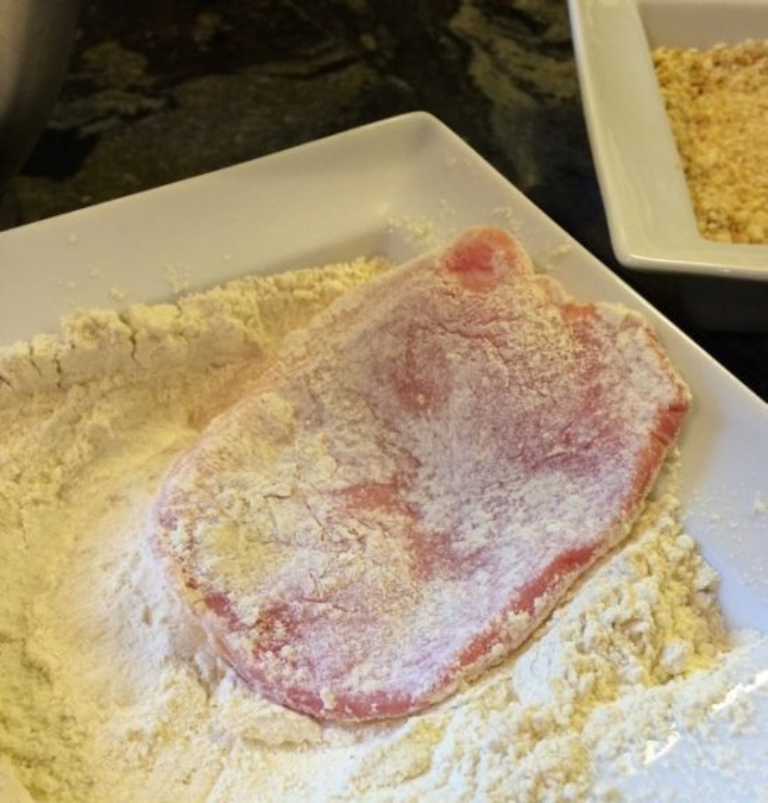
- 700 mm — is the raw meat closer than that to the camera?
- yes
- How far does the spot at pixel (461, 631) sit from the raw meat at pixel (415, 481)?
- 46 mm
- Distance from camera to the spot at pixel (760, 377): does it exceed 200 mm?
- yes
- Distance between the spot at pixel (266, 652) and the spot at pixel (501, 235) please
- 122 mm
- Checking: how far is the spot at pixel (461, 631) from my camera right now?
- 356 mm
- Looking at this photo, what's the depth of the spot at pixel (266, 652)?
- 358 mm
